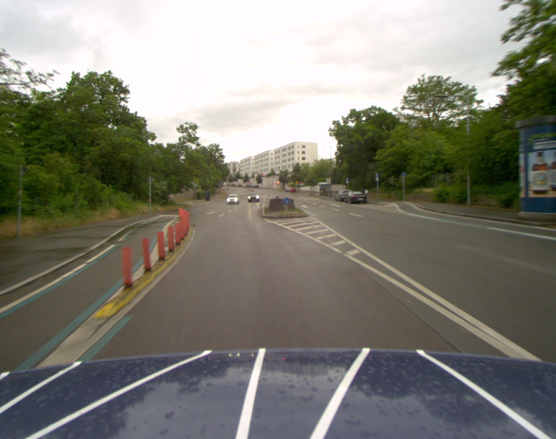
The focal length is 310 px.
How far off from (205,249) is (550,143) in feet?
45.2

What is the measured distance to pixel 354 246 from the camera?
9419 millimetres

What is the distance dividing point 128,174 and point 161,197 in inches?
165

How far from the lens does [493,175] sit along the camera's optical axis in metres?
24.0

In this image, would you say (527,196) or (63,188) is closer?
(527,196)

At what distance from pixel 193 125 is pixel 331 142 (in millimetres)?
28706

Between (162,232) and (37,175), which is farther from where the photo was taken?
(37,175)

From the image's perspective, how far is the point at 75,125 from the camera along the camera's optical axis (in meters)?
29.6

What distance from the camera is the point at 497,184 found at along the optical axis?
68.8 feet

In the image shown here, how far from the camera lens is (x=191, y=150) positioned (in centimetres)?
3578

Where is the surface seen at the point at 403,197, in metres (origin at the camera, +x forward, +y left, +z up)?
(36.58, -14.50, 2.72)

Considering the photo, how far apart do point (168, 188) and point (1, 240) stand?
24.0 meters

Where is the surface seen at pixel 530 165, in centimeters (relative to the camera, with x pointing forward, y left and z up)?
(1288, -1020, 223)

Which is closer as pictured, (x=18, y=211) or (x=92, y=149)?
(x=18, y=211)

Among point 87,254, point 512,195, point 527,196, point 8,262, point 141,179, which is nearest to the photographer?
point 8,262

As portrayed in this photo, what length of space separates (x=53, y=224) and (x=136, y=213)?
9.28 m

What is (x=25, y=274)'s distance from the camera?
21.2 feet

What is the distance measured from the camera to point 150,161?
1222 inches

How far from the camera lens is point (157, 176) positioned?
31108 millimetres

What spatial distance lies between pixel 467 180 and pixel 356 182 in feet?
112

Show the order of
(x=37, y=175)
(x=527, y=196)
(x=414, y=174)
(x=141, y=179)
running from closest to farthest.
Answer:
(x=527, y=196) < (x=37, y=175) < (x=141, y=179) < (x=414, y=174)

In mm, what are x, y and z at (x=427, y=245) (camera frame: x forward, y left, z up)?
(9302, -4333, -728)

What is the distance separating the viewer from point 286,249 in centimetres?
916
